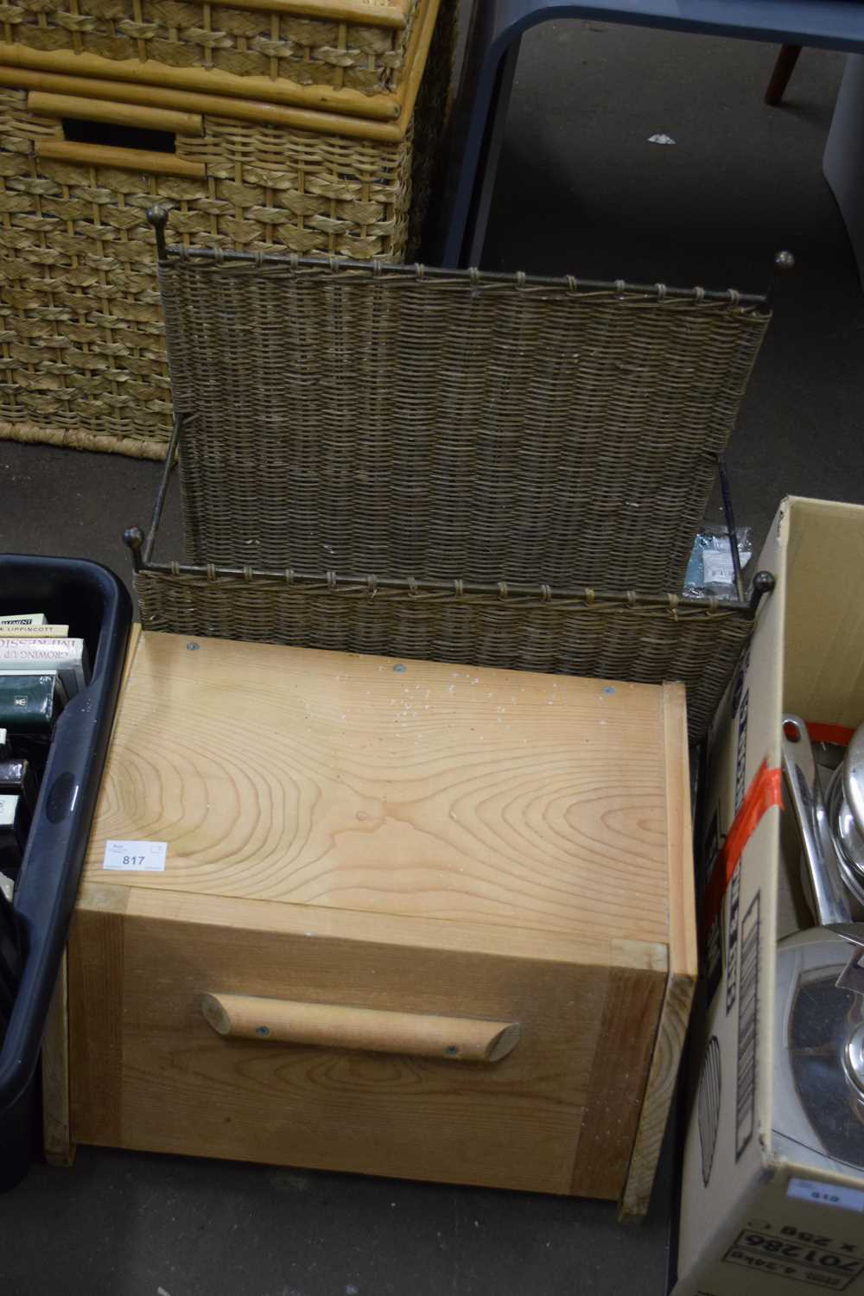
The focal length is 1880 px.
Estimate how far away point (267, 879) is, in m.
1.22
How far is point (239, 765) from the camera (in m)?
1.28
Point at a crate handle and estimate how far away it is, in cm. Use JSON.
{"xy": [359, 1028], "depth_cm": 119.6}
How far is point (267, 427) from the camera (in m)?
1.42
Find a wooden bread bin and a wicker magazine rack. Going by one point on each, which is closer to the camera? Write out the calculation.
Wooden bread bin: pixel (383, 919), depth ≈ 120.4 cm
Wicker magazine rack: pixel (449, 419), depth ≈ 140.3 cm
Compare the depths: 120.4 < 140.3
Closer to the camera: wooden bread bin
